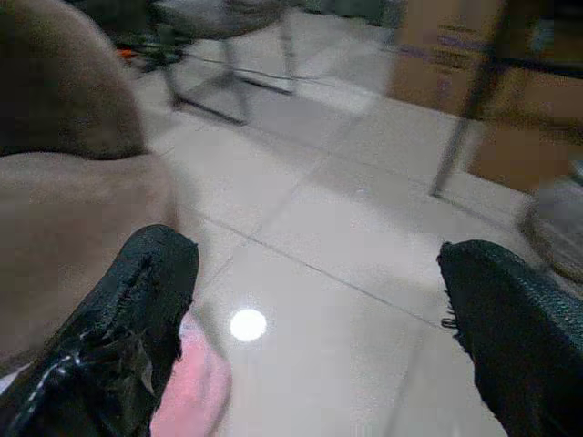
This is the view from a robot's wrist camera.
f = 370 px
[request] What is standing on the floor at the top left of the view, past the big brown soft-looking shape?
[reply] A chair with metal legs
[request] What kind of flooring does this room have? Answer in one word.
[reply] Tile
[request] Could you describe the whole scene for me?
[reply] The camera looks across a shiny, pale tiled floor, with two dark, textured gripper fingers at the lower left and right. A large brown, soft-looking shape fills the left side, with something pink and fuzzy below it. In the blurry background there are a chair, cardboard boxes and a dark metal frame.
[request] does the spot at pixel (484, 231) sit further than 70 inches away from the lens
Yes or no?
[reply] No
